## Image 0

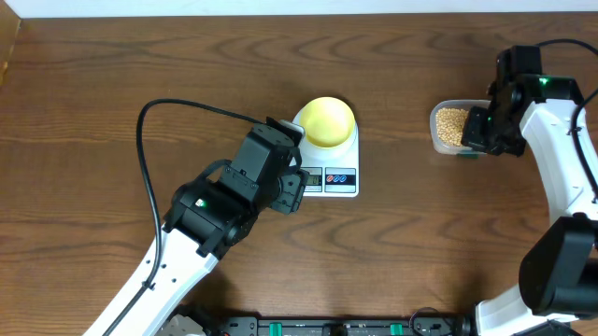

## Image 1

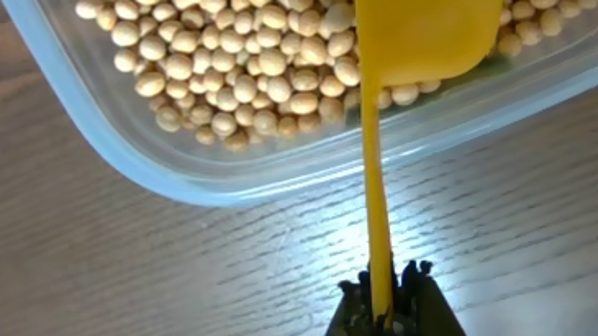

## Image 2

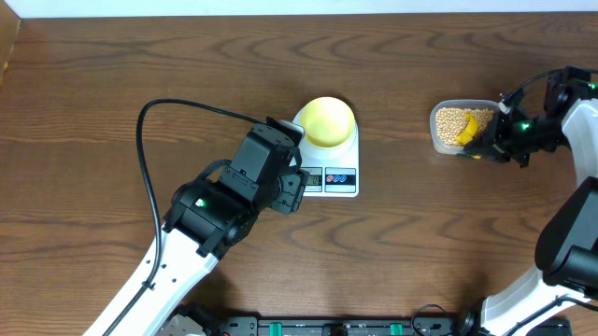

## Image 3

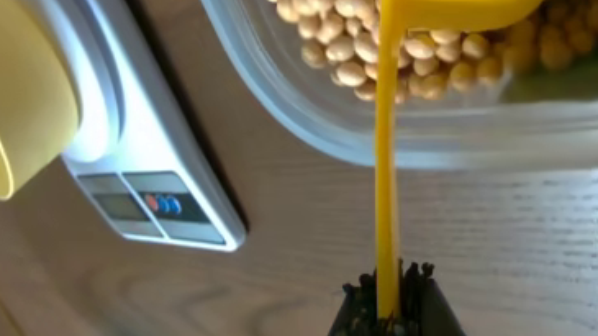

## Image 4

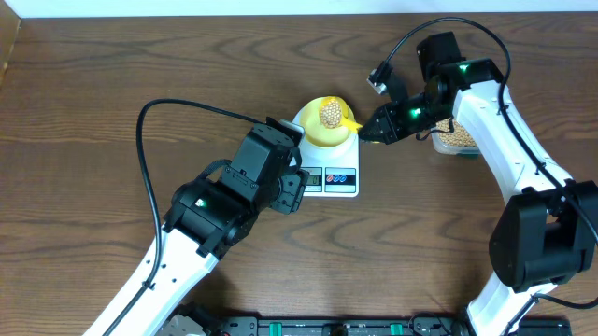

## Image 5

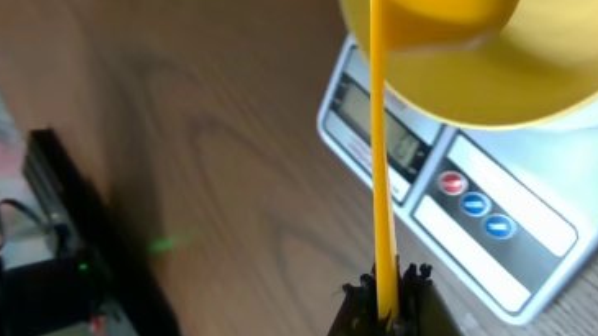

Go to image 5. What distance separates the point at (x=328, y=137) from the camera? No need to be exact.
About 29cm.
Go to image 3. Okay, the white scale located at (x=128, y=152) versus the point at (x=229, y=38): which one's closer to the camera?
The point at (x=229, y=38) is in front.
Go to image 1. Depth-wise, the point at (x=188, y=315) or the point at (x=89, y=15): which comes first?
The point at (x=89, y=15) is closer.
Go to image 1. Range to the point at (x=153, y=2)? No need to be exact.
Its depth is about 15cm.
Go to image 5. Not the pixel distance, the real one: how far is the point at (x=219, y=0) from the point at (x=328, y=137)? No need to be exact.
It comes to 15cm.
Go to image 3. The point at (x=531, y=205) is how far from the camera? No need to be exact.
Looks like 19cm.
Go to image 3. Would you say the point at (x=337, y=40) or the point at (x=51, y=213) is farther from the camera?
The point at (x=51, y=213) is more distant.
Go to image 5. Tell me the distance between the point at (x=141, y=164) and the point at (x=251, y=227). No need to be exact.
I get 15cm.
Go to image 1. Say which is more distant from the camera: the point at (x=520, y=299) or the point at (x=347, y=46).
The point at (x=520, y=299) is the farther one.
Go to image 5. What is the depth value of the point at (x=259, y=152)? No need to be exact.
That's 37cm.
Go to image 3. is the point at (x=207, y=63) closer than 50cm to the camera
Yes.
